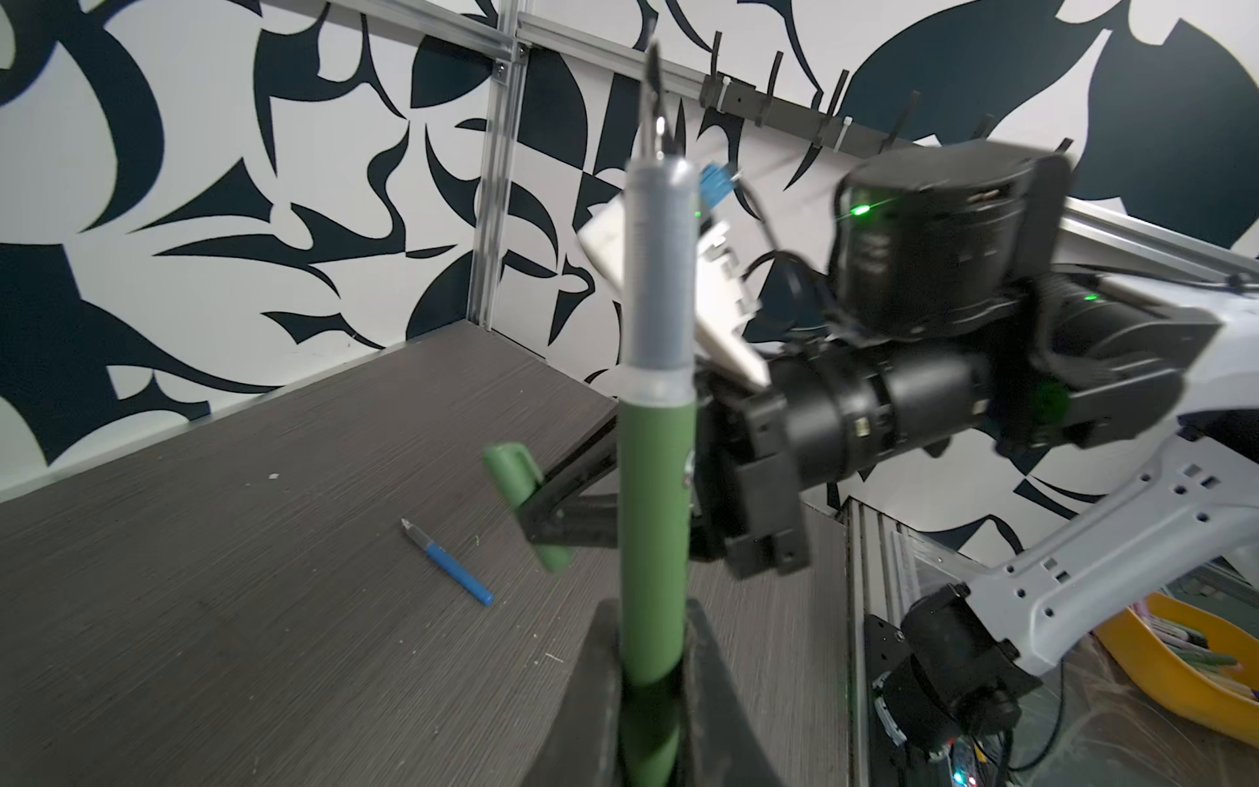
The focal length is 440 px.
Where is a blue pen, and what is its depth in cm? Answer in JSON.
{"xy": [417, 536], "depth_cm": 43.3}
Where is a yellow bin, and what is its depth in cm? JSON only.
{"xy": [1151, 665], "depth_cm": 53.5}
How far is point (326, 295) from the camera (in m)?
0.579
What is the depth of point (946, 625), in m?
0.369
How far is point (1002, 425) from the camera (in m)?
0.192
